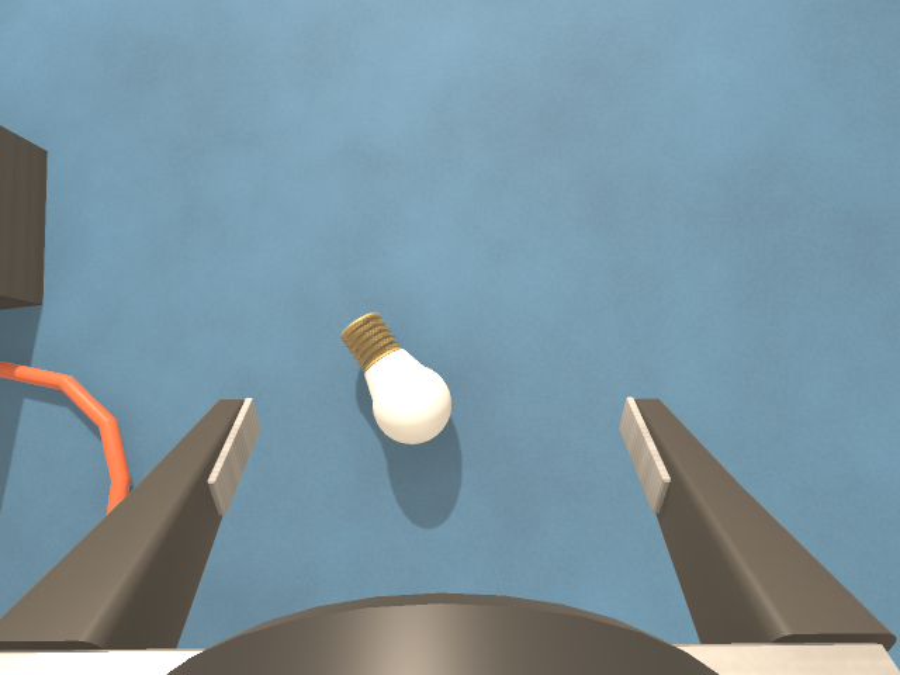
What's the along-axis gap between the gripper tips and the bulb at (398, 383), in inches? 1.0 inches.
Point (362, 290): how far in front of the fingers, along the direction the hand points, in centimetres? 5.9 centimetres.
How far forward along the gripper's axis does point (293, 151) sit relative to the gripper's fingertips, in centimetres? 9.0 centimetres.
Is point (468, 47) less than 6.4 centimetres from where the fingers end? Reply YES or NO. NO.
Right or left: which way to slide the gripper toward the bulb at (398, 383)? Left.
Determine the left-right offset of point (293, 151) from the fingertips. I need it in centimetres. Left by 4.3 centimetres.
